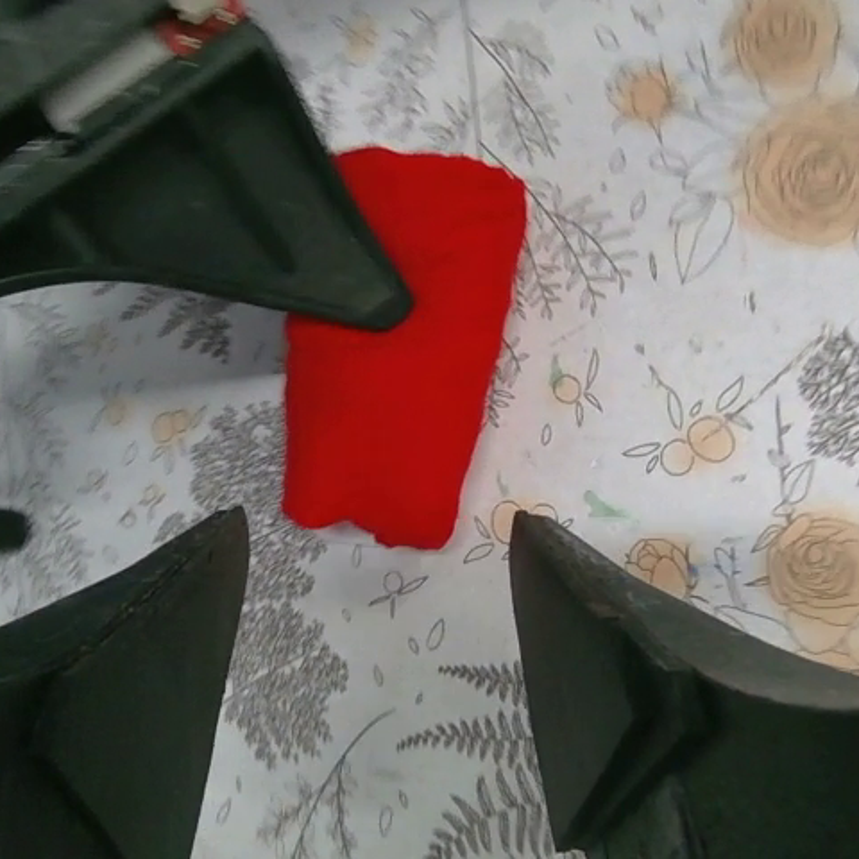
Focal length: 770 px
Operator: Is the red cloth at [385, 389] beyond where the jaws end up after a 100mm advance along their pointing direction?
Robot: No
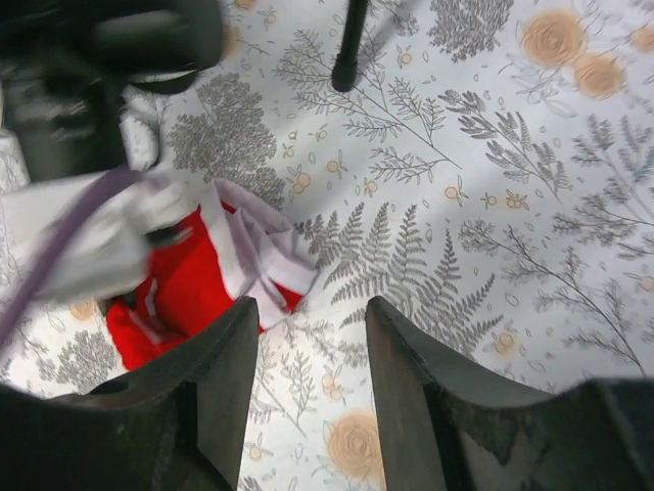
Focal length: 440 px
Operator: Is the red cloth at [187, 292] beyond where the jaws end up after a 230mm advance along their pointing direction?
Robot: No
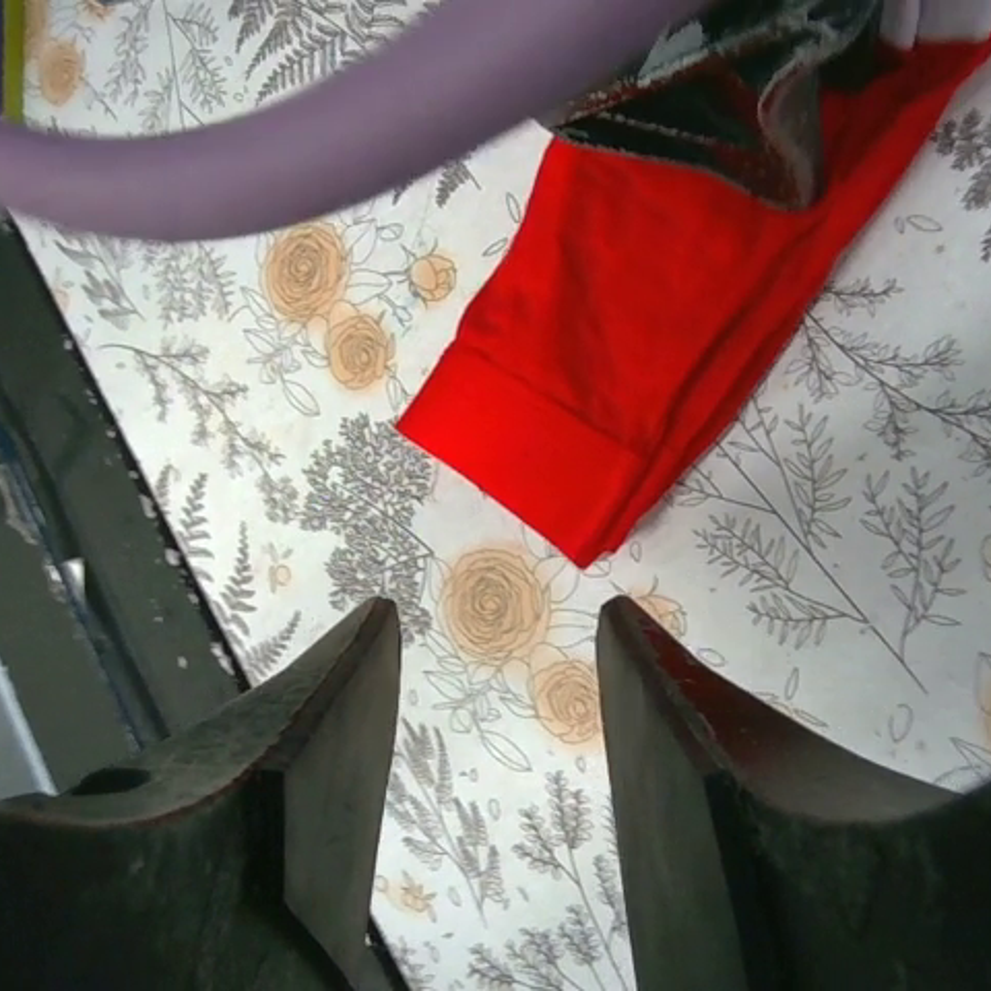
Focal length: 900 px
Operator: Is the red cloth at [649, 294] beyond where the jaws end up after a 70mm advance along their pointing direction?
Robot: Yes
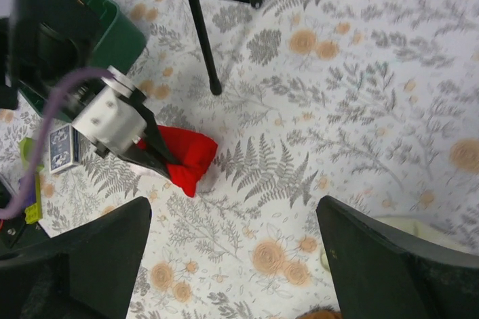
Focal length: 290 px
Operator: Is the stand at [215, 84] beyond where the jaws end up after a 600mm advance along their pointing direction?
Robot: No
